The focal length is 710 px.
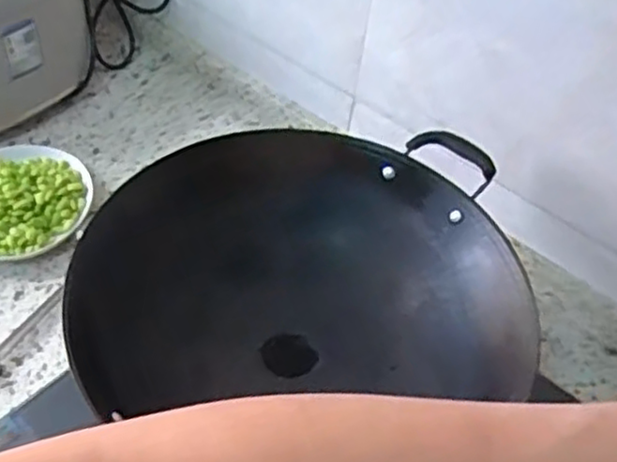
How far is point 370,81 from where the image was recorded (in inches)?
30.76

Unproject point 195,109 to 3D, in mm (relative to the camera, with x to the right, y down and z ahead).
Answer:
(-148, -159, 922)

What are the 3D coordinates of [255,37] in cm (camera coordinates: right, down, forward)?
(-6.4, -22.8, 84.1)

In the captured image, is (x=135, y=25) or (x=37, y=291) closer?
(x=37, y=291)

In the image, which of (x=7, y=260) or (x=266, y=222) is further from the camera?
(x=7, y=260)

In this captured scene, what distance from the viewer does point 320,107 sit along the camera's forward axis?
85.5 cm

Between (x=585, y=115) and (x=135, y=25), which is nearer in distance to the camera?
(x=585, y=115)

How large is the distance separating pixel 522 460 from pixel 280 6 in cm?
65.1

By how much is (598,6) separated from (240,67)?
44.3cm

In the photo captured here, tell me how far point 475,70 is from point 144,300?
0.37 m

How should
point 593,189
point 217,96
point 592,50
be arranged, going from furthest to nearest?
point 217,96 → point 593,189 → point 592,50

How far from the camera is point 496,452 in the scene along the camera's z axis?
23.7cm

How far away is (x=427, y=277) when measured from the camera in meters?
0.63

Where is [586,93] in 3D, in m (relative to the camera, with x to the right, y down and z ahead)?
(0.225, -0.112, 0.618)

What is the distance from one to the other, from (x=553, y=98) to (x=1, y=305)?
559mm

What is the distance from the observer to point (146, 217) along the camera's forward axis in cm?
61.7

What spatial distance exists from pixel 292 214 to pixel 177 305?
134 millimetres

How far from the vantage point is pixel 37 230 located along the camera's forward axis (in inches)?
29.13

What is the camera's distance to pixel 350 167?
2.171 ft

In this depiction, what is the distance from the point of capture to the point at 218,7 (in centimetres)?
87.9

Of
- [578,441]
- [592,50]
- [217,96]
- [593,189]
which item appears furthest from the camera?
[217,96]

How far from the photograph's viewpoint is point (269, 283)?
0.65 metres

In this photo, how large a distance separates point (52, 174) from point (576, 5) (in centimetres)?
53.9
